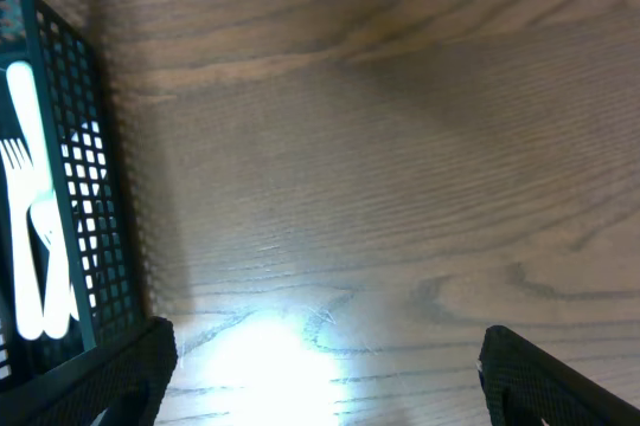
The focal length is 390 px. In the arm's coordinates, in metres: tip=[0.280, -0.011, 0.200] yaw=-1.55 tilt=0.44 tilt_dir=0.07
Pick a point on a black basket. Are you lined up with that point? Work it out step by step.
Black basket: at (5, 31)
Spot straight below the gripper: (331, 258)
Offset right in the picture ~ -0.247 m
Offset up in the picture ~ 0.172 m
Picture right, in the arm's axes = (cos(yaw), sin(yaw)) = (cos(-1.55), sin(-1.55)) = (0.021, -1.000)
Picture up, in the arm's axes = (-sin(yaw), cos(yaw)) = (1.000, 0.021)
Move = offset right * picture right + offset up * picture up = -0.247 * (0.021, -1.000) + 0.172 * (1.000, 0.021) = (0.167, 0.251) m
Goal = tip + move = (0.280, -0.011) + (0.167, 0.251) = (0.447, 0.240) m
Distance to move = sqrt(0.167**2 + 0.251**2) = 0.301 m
Lined up (within 0.02 m)? 0.301 >= 0.02, so no
